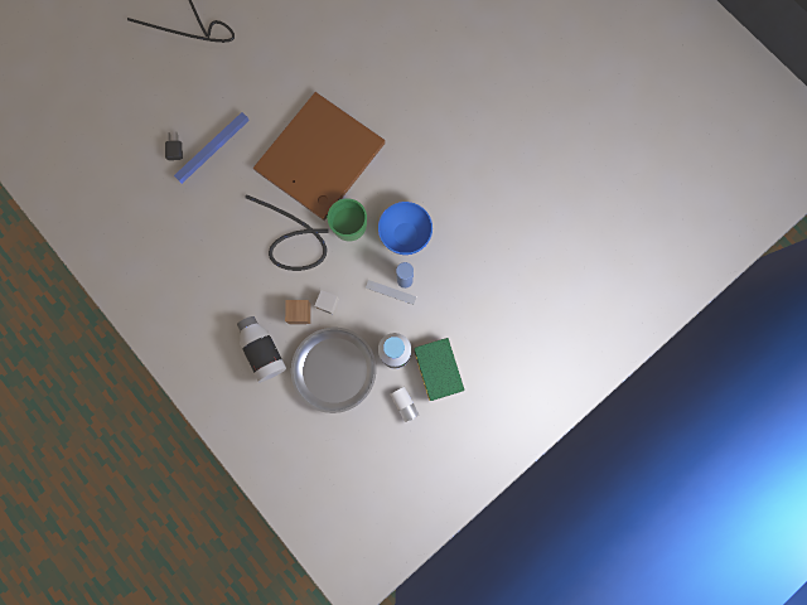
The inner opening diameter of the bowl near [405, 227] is 3 inches.
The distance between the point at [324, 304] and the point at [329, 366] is 4 inches.
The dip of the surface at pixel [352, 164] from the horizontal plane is 0 degrees.
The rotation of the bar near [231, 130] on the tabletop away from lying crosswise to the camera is 46 degrees.
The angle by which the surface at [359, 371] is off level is 1 degree.
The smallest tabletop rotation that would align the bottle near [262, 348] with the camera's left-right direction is 62 degrees.
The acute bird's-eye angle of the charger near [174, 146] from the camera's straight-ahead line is 5 degrees.
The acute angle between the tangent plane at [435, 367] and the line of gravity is 90 degrees.
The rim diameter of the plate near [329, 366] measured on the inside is 5 inches.
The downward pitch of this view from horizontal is 81 degrees.
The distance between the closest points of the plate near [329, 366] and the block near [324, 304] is 1 inch.
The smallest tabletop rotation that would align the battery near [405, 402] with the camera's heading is 27 degrees.
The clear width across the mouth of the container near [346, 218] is 2 inches.
